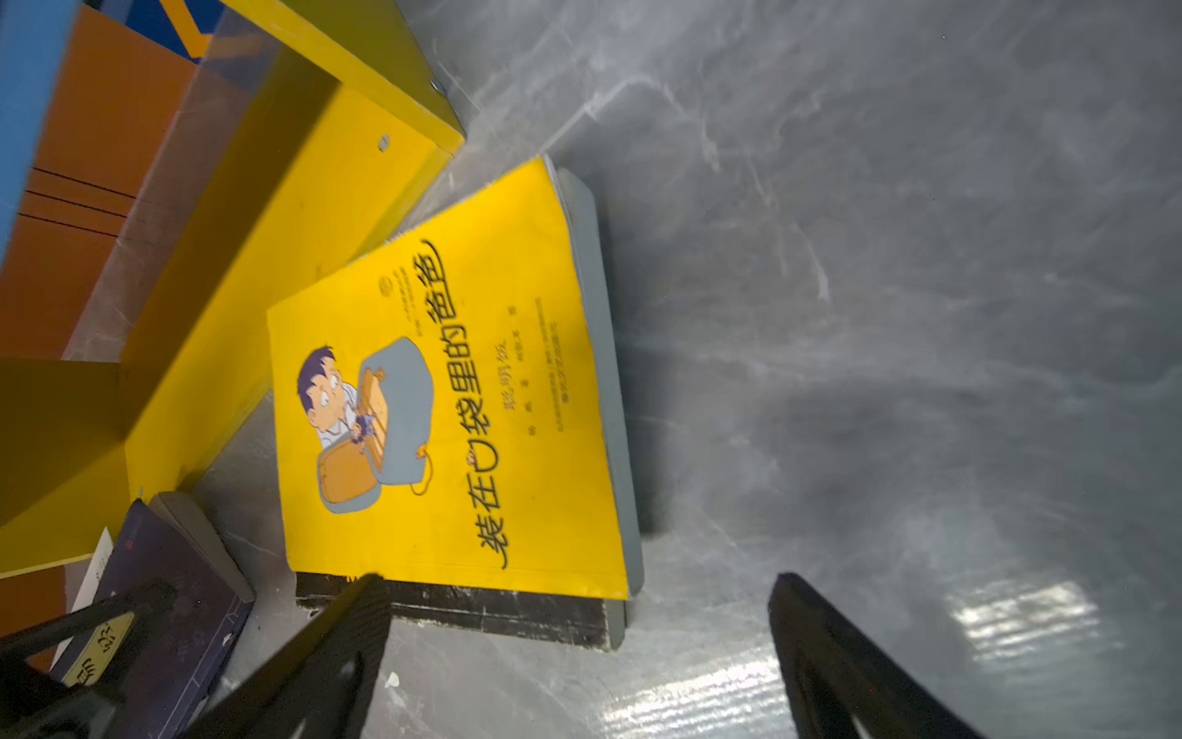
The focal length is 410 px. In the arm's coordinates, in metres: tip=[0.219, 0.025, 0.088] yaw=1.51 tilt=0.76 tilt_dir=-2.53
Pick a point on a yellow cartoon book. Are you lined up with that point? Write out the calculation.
Yellow cartoon book: pixel (453, 442)
Where the gripper would land if it went straight down: (671, 517)
Error right in the picture ≈ -0.084 m
Error up in the picture ≈ 0.026 m
Picture right, in the arm's axes = (cos(yaw), sin(yaw)) = (cos(1.51), sin(1.51)) = (0.061, 0.998)
Picture up, in the arm's axes = (-sin(yaw), cos(yaw)) = (-0.998, 0.061)
Move = error right × picture right + error up × picture up = -0.084 × (0.061, 0.998) + 0.026 × (-0.998, 0.061) = (-0.031, -0.082) m
Target = tip + move = (0.219, 0.025) + (-0.031, -0.082) = (0.188, -0.057) m
Length of the move = √((-0.031)² + (-0.082)²) = 0.088 m
Lined up (within 0.02 m)? 0.088 ≥ 0.02, so no
